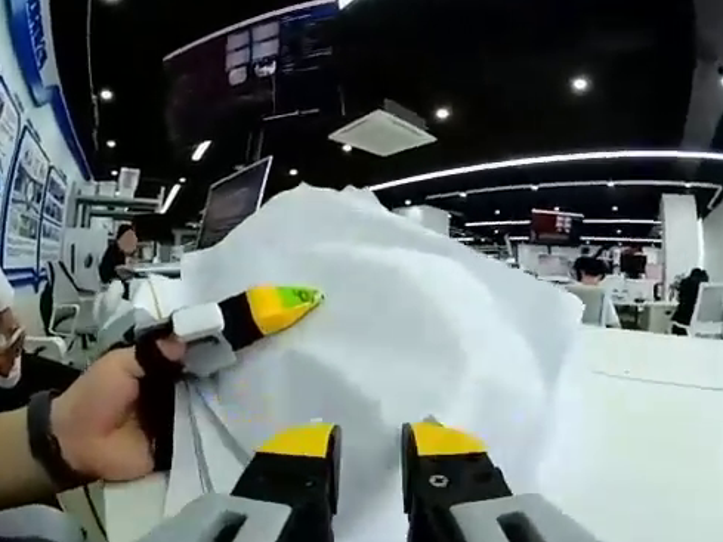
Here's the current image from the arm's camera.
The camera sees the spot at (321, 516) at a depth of 6 centimetres.
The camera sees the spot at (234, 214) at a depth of 70 centimetres.
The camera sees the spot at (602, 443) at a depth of 18 centimetres.
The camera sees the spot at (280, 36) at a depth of 62 centimetres.
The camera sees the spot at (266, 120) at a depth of 71 centimetres.
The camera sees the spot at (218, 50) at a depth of 66 centimetres.
